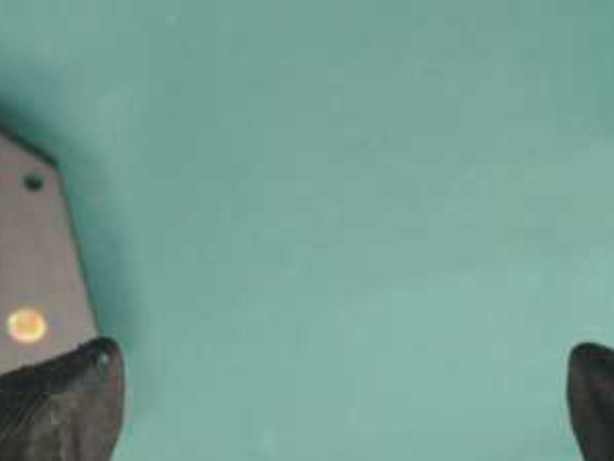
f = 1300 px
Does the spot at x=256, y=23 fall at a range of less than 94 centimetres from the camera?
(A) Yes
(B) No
A
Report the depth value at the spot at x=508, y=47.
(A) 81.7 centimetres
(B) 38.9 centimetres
B
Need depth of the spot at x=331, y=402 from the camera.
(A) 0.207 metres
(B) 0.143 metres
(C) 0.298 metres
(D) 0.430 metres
D
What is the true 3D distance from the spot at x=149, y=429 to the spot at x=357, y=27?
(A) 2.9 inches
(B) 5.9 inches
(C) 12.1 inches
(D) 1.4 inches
B
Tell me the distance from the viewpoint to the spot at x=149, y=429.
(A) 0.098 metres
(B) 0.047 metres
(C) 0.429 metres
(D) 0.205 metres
C
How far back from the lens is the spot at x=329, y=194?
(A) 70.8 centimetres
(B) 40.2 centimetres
B
